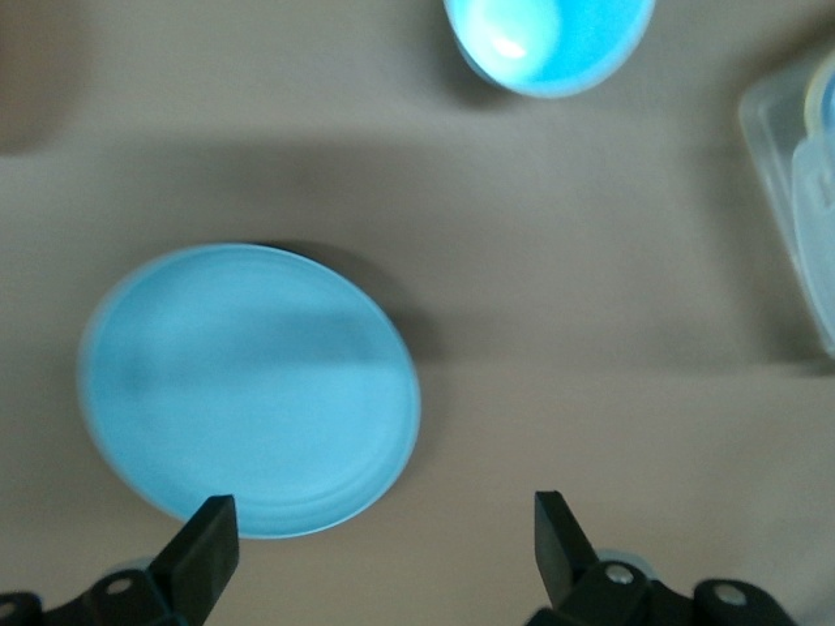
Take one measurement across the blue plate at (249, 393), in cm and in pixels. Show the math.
Actual size ≈ 21.9 cm
Opposite edges: (83, 345), (417, 435)
Size in the image = √((417 - 83)² + (435 - 345)²) = 346 px
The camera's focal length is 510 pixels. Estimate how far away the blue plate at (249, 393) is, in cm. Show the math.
Distance from the camera = focal length × actual size / size in the image = 510 × 21.9 / 346 = 32.3 cm
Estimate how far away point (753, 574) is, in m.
0.384
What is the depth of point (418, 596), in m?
0.389
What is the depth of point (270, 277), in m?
0.300
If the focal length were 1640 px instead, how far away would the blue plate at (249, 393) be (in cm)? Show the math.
Distance from the camera = focal length × actual size / size in the image = 1640 × 21.9 / 346 = 103.8 cm
